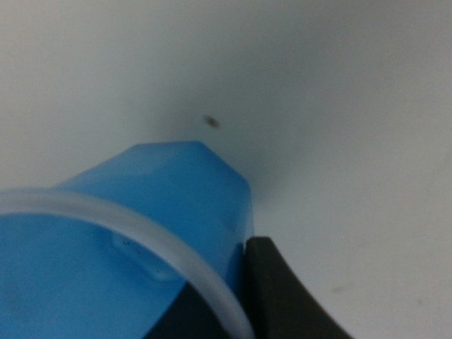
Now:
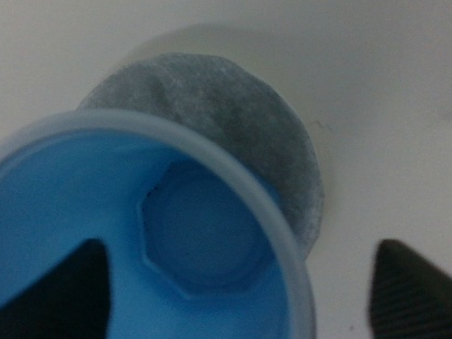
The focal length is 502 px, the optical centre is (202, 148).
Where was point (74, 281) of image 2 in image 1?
on the gripper
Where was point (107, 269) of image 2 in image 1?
on the gripper
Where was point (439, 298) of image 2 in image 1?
on the gripper
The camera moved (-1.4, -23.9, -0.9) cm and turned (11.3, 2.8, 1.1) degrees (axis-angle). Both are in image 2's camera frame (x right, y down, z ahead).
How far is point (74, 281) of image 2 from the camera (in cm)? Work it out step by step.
In image 1: it moves with the camera, so can't triangulate
Estimated depth ~ 9.7 cm
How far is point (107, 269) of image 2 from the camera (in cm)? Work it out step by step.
In image 1: it moves with the camera, so can't triangulate
Estimated depth ~ 12.2 cm
